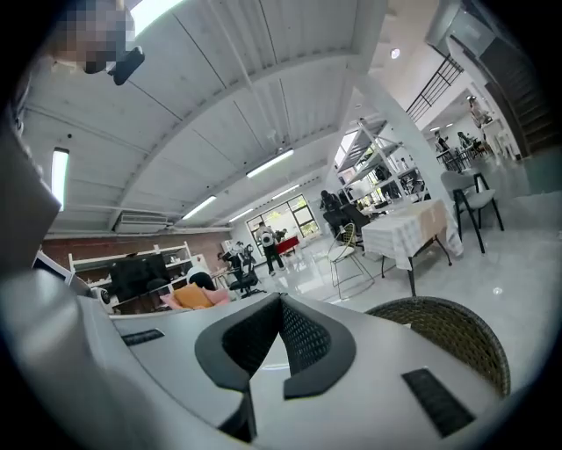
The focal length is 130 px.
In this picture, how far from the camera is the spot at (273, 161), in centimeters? 273.2 cm
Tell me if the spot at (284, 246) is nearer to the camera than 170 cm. nope
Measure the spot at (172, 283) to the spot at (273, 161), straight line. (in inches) 144.1 in
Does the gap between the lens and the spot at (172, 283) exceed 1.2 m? yep
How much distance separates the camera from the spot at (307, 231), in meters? 5.092 m
